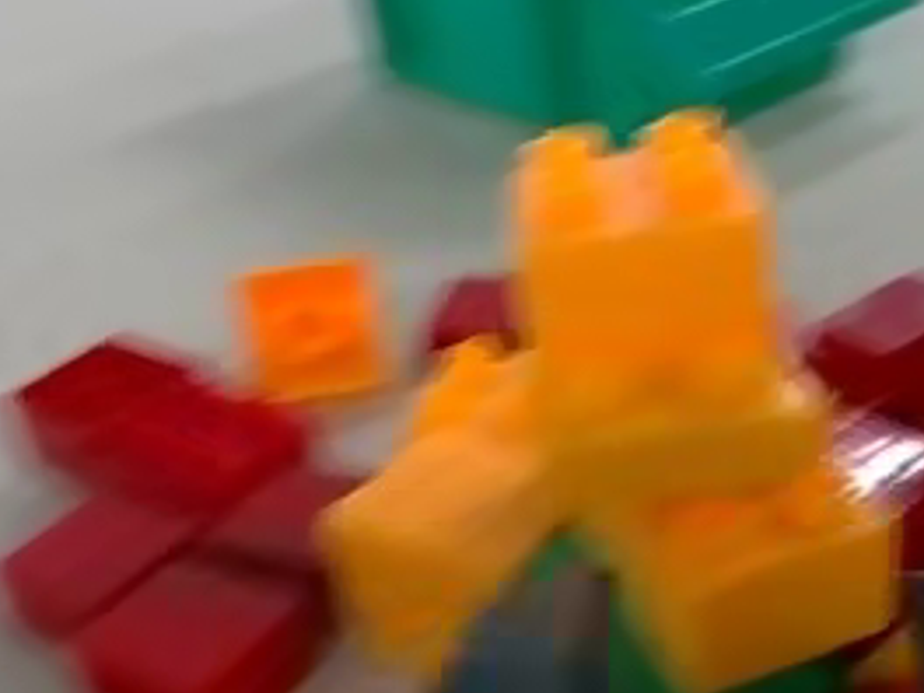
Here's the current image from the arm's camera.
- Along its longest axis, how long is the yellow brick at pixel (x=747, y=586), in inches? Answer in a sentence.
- The longest measurement of the yellow brick at pixel (x=747, y=586) is around 1.5 in.
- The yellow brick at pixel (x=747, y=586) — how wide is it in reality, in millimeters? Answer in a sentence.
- To grasp the yellow brick at pixel (x=747, y=586), the gripper must open about 24 mm.
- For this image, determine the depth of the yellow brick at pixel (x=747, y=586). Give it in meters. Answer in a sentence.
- Along the camera's viewing axis, the yellow brick at pixel (x=747, y=586) is 0.180 m out.
